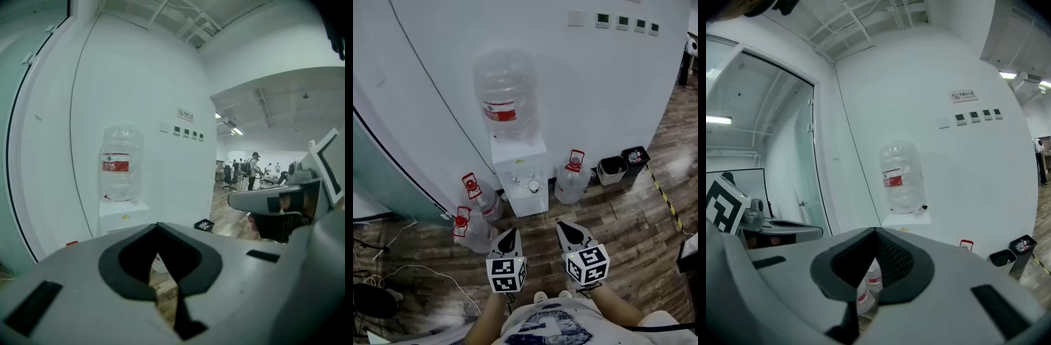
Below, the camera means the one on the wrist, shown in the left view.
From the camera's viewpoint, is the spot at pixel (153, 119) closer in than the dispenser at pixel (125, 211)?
Nope
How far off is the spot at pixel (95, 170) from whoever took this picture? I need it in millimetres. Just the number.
582
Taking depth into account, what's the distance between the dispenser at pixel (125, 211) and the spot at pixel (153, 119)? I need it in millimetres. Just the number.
771
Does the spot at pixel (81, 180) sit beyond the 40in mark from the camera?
Nope
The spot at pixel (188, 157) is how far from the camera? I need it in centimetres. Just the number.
115.0
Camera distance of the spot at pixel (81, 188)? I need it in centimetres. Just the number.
53.0
